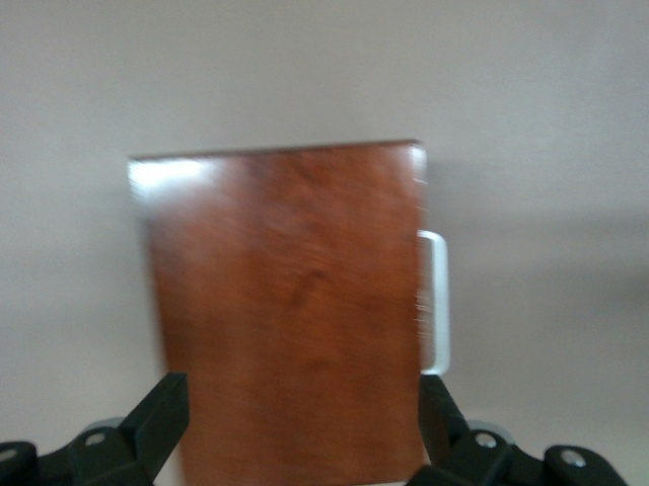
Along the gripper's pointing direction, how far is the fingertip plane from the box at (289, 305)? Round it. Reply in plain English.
In the gripper's forward direction, the gap from the tips to the box at (289, 305) measures 21cm.
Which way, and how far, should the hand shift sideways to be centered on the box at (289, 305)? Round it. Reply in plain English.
Centering the tool tip on the box at (289, 305) calls for a sideways translation of 3cm to the left.
